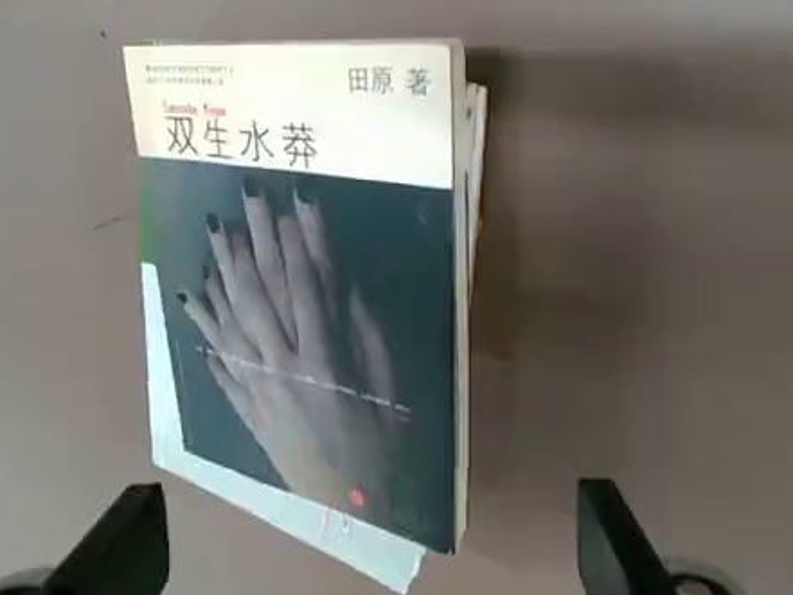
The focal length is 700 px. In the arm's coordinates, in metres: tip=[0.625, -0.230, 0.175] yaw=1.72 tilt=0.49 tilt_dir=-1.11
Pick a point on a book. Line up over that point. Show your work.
Book: at (311, 169)
Where the gripper would land: (573, 274)
Offset right in the picture ≈ -0.093 m
Offset up in the picture ≈ 0.048 m
Picture right, in the arm's axes = (cos(yaw), sin(yaw)) = (cos(1.72), sin(1.72)) = (-0.149, 0.989)
Picture up, in the arm's axes = (-sin(yaw), cos(yaw)) = (-0.989, -0.149)
Move = offset right × picture right + offset up × picture up = -0.093 × (-0.149, 0.989) + 0.048 × (-0.989, -0.149) = (-0.034, -0.099) m
Goal = tip + move = (0.625, -0.230) + (-0.034, -0.099) = (0.591, -0.329) m
Distance to move = √((-0.034)² + (-0.099)²) = 0.105 m
Lined up before moving (within 0.02 m)? 0.105 ≥ 0.02, so no
